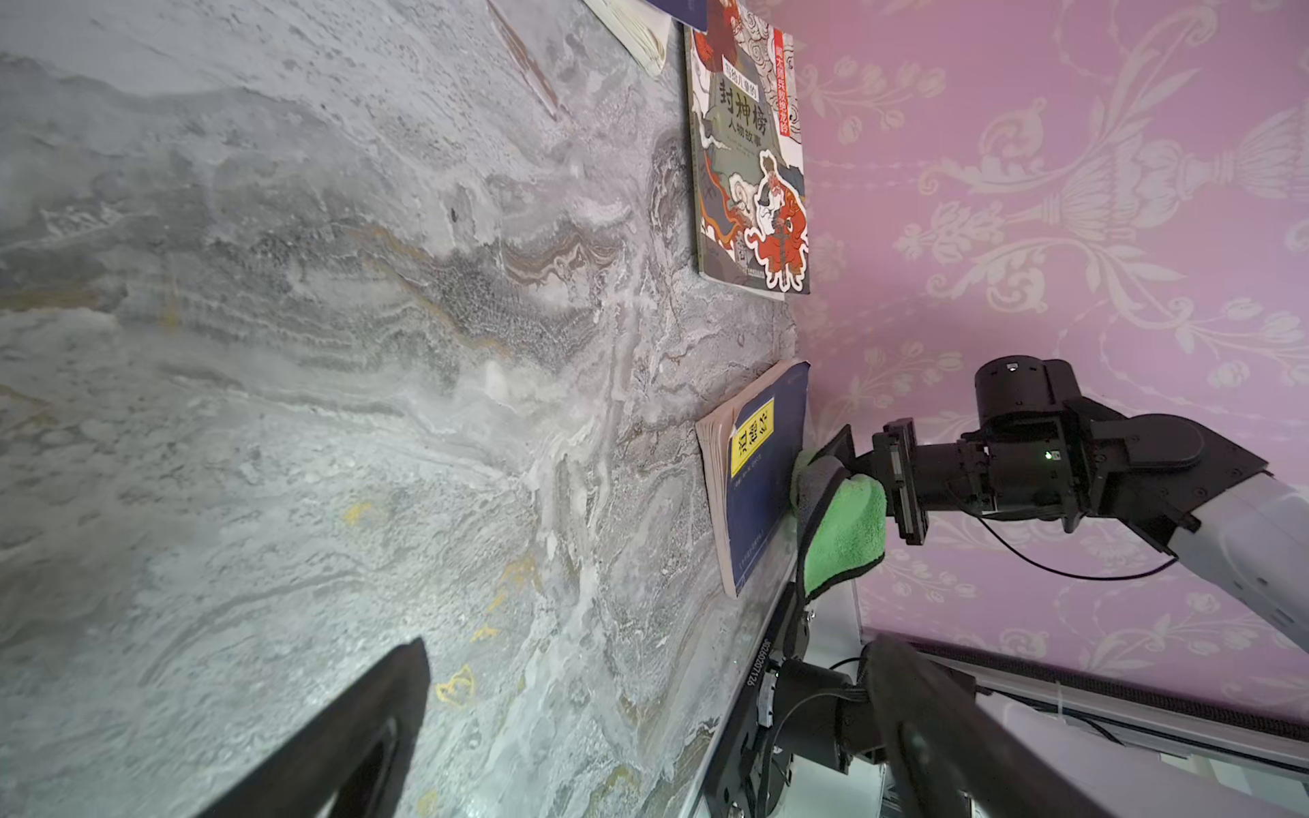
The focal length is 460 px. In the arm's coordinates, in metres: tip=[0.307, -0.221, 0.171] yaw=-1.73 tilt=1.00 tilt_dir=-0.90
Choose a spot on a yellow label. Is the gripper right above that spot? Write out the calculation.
Yellow label: pixel (752, 433)
Where the gripper would land: (436, 591)
Error right in the image ≈ 0.272 m
Error up in the image ≈ 0.084 m
Image right, in the arm's axes = (cos(yaw), sin(yaw)) = (cos(-1.73), sin(-1.73)) = (-0.159, -0.987)
Image up, in the arm's axes = (-sin(yaw), cos(yaw)) = (0.987, -0.159)
Move = error right × image right + error up × image up = 0.272 × (-0.159, -0.987) + 0.084 × (0.987, -0.159) = (0.040, -0.282) m
Target = tip + move = (0.307, -0.221) + (0.040, -0.282) = (0.347, -0.503) m
Length of the move = √(0.040² + (-0.282)²) = 0.285 m
Lined up (within 0.02 m)? 0.285 ≥ 0.02, so no
